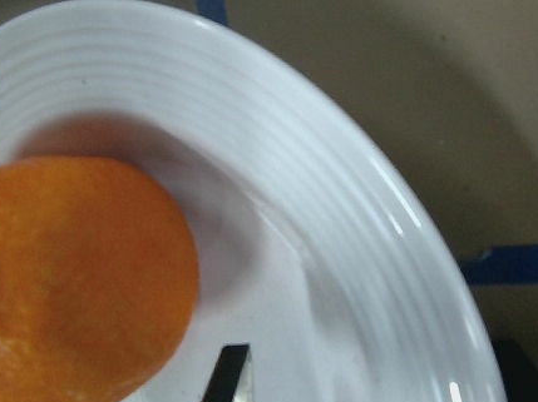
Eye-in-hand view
I want to add a text label beside the orange at x=62, y=276 on its side facing the gripper. Should it go to the right or left of the orange at x=62, y=276? right
Answer false or true: in the wrist camera view, the gripper is to the right of the orange at x=62, y=276. true
